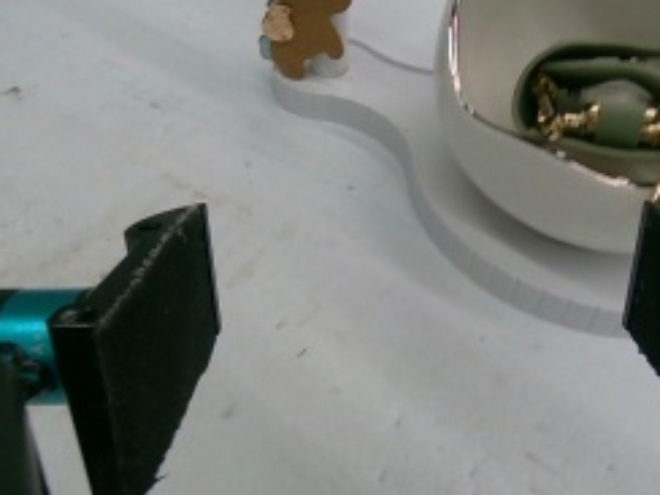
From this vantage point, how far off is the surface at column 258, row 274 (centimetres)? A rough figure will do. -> about 23 centimetres
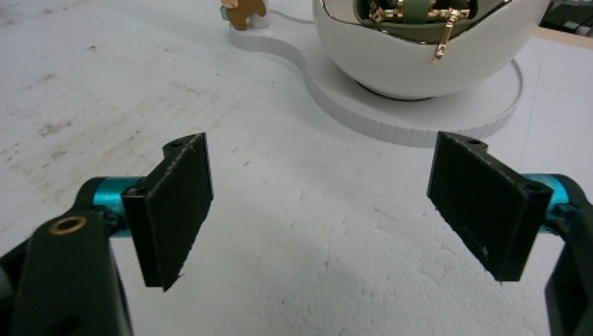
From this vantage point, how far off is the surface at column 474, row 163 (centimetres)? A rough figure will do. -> about 9 centimetres
